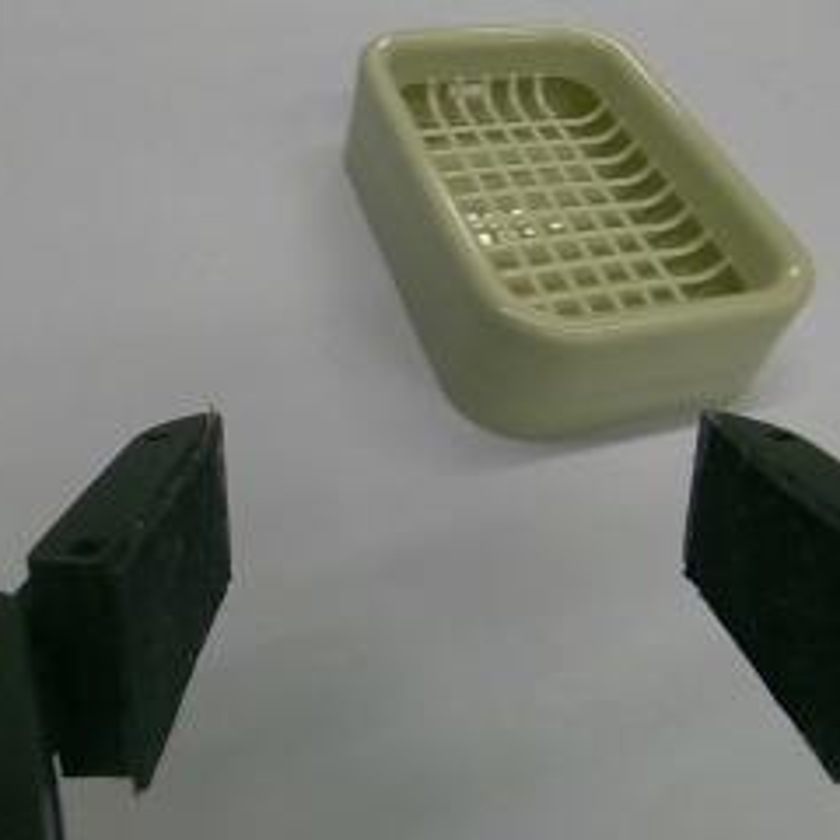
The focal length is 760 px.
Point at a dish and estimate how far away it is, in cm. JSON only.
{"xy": [579, 225], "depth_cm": 20.4}
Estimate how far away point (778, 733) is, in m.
0.141
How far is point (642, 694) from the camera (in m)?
0.143
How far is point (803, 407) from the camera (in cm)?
19.0
